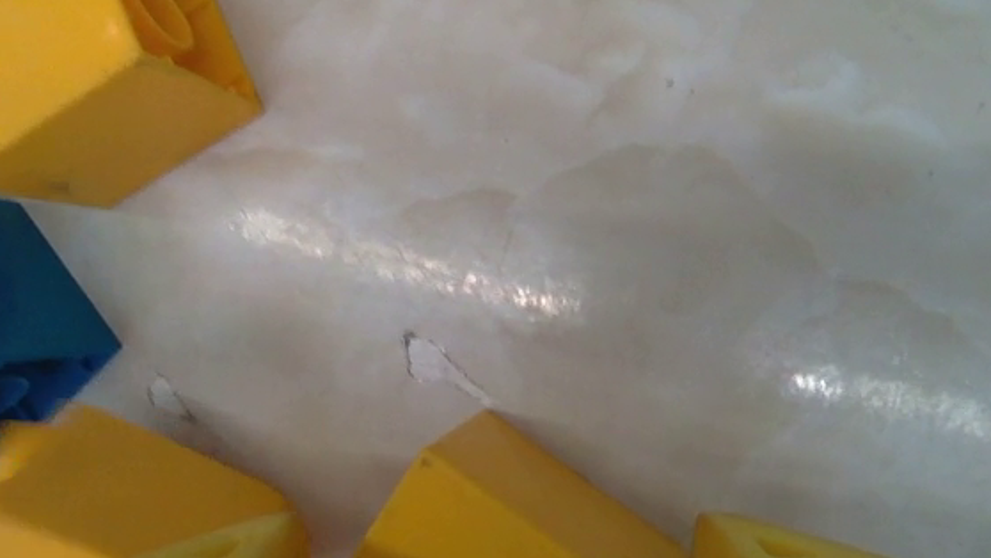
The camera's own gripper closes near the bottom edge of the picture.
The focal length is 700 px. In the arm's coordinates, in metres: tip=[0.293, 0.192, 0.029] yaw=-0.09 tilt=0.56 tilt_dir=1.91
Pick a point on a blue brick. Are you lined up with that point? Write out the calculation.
Blue brick: at (16, 334)
Spot straight below the gripper: (500, 548)
Error right in the image ≈ -0.081 m
Error up in the image ≈ 0.029 m
Image right, in the arm's axes = (cos(yaw), sin(yaw)) = (cos(-0.09), sin(-0.09)) = (0.996, -0.090)
Image up, in the arm's axes = (-sin(yaw), cos(yaw)) = (0.090, 0.996)
Move = error right × image right + error up × image up = -0.081 × (0.996, -0.090) + 0.029 × (0.090, 0.996) = (-0.078, 0.036) m
New position = tip + move = (0.293, 0.192) + (-0.078, 0.036) = (0.215, 0.228) m
Distance to move = √((-0.078)² + 0.036²) = 0.086 m
Lined up (within 0.02 m)? 0.086 ≥ 0.02, so no
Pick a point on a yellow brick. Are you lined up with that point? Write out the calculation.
Yellow brick: at (87, 68)
Spot straight below the gripper: (500, 548)
Error right in the image ≈ -0.056 m
Error up in the image ≈ 0.066 m
Image right, in the arm's axes = (cos(yaw), sin(yaw)) = (cos(-0.09), sin(-0.09)) = (0.996, -0.090)
Image up, in the arm's axes = (-sin(yaw), cos(yaw)) = (0.090, 0.996)
Move = error right × image right + error up × image up = -0.056 × (0.996, -0.090) + 0.066 × (0.090, 0.996) = (-0.050, 0.071) m
New position = tip + move = (0.293, 0.192) + (-0.050, 0.071) = (0.243, 0.263) m
Distance to move = √((-0.050)² + 0.071²) = 0.087 m
Lined up (within 0.02 m)? 0.087 ≥ 0.02, so no
